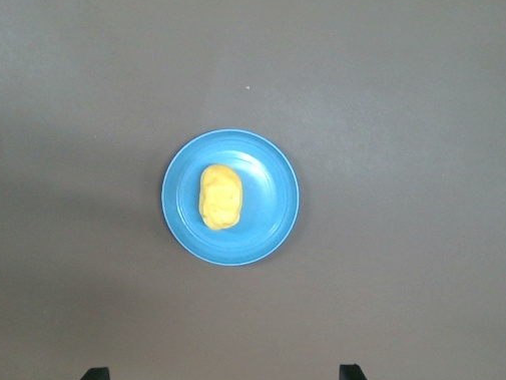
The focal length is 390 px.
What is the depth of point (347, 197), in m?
0.574
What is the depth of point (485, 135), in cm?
55.3
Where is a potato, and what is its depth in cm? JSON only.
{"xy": [220, 198], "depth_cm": 52.0}
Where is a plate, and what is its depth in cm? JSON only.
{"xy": [274, 204], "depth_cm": 56.9}
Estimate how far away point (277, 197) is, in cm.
56.7
